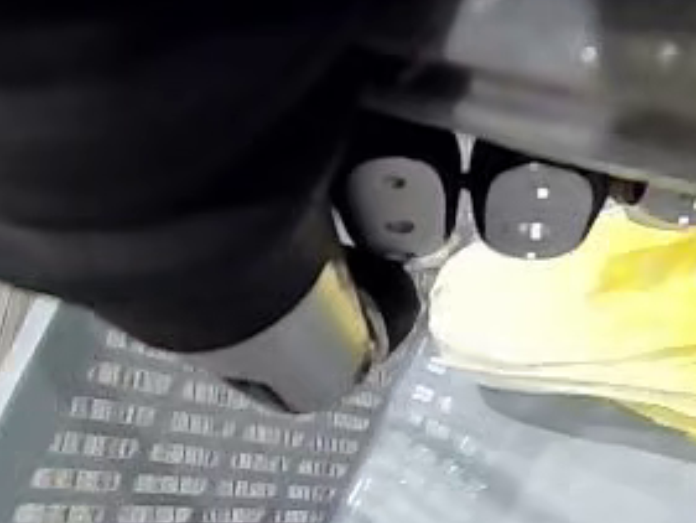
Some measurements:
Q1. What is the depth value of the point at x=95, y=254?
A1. 6.8 cm from the camera.

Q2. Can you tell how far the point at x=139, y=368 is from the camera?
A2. 29.0 cm from the camera.

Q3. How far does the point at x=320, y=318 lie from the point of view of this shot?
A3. Around 9.1 cm.

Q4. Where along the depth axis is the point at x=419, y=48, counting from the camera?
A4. It's about 6.4 cm away.

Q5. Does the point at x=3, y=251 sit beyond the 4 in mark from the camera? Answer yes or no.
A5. No

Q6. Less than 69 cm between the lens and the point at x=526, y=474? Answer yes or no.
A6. Yes

